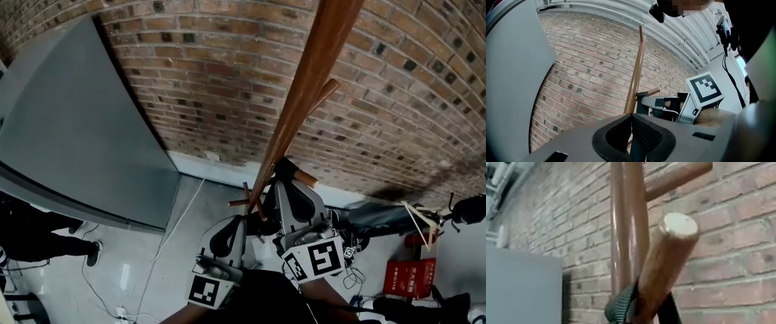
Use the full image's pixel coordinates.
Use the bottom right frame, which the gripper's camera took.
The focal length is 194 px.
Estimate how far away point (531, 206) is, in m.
1.43
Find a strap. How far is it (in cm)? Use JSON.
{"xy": [621, 309], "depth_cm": 9.1}
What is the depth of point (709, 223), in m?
0.43
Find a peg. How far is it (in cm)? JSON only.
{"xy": [663, 254], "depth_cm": 7.4}
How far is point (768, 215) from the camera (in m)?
0.34
